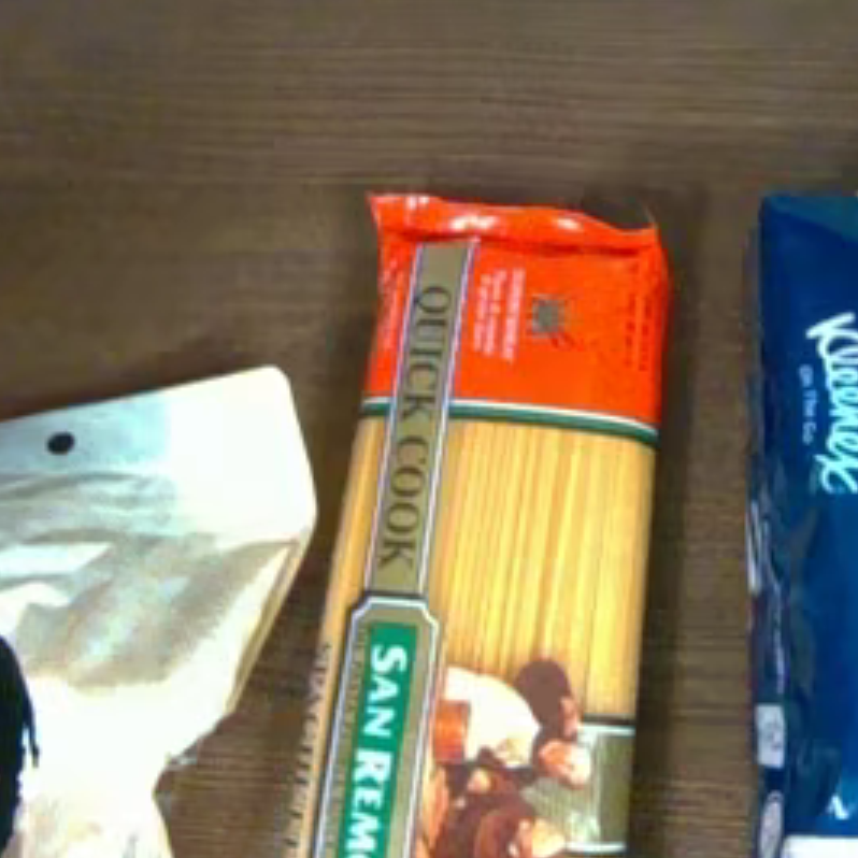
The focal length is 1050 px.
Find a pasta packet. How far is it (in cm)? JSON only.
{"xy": [478, 640], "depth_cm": 26.3}
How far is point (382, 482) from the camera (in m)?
0.28
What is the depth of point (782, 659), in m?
0.24
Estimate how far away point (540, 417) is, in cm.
28.4
